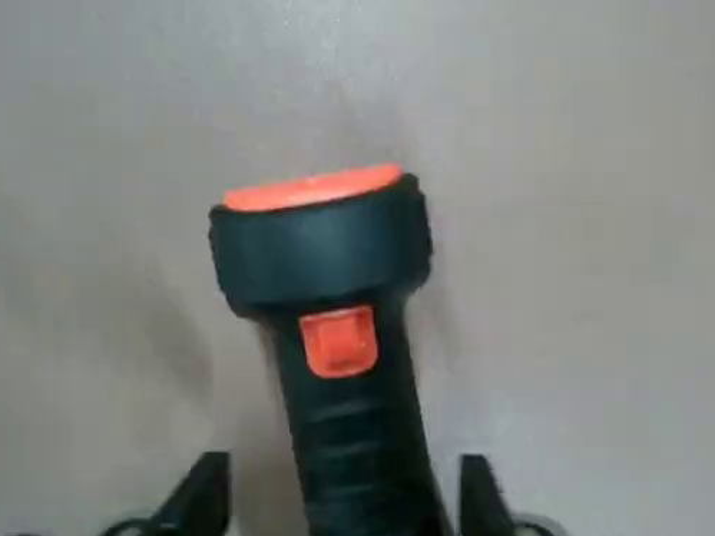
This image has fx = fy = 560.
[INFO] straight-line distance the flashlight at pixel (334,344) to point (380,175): 36 mm.
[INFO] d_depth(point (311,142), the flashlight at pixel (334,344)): 55 mm.
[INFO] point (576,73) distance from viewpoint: 172 mm.
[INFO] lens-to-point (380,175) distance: 115 mm.
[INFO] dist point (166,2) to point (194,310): 90 mm.
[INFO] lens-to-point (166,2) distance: 163 mm.
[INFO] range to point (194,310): 174 mm.
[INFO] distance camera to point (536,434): 186 mm.
